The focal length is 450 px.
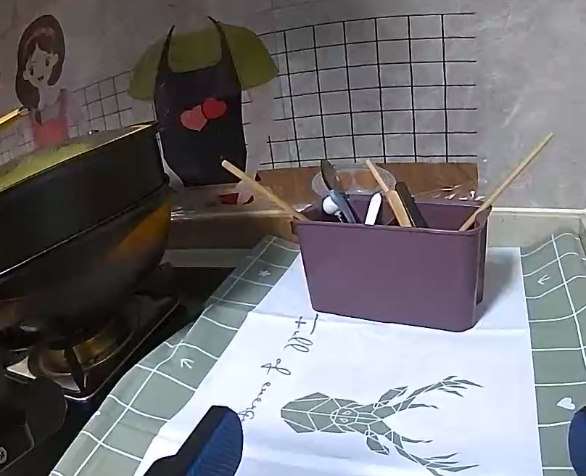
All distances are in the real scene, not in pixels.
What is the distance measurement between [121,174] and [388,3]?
362mm

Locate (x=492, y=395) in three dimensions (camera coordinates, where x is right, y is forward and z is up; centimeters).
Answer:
(15.7, 31.6, -12.7)

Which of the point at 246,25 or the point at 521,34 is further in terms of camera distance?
the point at 246,25

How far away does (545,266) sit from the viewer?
17.99 inches

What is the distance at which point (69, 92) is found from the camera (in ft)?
2.44

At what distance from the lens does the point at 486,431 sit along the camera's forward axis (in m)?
0.28

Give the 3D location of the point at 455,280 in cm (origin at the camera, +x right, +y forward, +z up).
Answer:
(14.6, 38.5, -3.8)

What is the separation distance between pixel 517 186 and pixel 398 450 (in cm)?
38.2

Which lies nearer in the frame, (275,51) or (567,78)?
(567,78)

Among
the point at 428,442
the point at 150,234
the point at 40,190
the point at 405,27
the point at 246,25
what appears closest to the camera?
the point at 428,442

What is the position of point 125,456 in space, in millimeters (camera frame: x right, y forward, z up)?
(-149, 323, -172)

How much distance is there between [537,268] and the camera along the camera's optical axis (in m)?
0.47

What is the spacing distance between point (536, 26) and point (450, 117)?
0.16 m

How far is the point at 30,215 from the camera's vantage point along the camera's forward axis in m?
0.33

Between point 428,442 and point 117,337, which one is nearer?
point 428,442

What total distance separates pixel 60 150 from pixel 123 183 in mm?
89

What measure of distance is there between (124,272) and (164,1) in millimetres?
434

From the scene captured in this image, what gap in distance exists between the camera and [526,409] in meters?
0.29

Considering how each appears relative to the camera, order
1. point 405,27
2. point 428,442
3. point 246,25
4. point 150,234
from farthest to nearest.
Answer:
1. point 246,25
2. point 405,27
3. point 150,234
4. point 428,442

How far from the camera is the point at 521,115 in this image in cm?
47.8

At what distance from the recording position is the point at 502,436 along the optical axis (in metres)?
0.27

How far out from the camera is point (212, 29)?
0.59 m

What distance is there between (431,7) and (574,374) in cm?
43.7
